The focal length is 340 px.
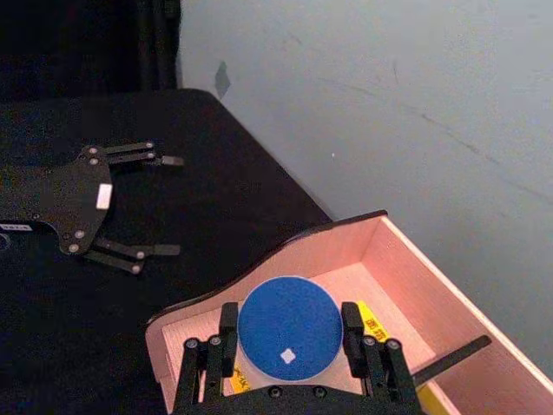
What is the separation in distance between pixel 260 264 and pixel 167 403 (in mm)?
137

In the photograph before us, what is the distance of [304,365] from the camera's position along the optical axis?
14.9 centimetres

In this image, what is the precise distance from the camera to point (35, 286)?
12.70 inches

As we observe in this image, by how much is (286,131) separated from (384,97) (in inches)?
7.77

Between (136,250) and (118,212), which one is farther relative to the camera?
(118,212)

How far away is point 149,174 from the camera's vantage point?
18.95 inches

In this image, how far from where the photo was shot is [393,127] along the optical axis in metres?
0.355

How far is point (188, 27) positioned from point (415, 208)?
0.660m

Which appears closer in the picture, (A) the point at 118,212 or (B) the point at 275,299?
(B) the point at 275,299

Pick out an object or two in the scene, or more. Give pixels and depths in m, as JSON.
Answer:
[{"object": "flat blue lid", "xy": [289, 327], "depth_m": 0.155}]

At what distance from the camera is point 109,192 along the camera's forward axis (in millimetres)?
247

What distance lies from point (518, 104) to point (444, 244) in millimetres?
143

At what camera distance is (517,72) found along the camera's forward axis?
25.0 centimetres

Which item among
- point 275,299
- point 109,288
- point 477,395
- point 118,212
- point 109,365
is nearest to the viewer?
point 275,299

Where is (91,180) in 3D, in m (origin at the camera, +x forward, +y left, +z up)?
(0.247, 0.135, 0.020)

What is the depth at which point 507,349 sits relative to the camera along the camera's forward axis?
194 mm

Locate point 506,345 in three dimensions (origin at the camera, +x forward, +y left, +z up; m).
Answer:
(0.196, -0.133, -0.080)

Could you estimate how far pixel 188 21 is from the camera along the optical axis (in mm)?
745
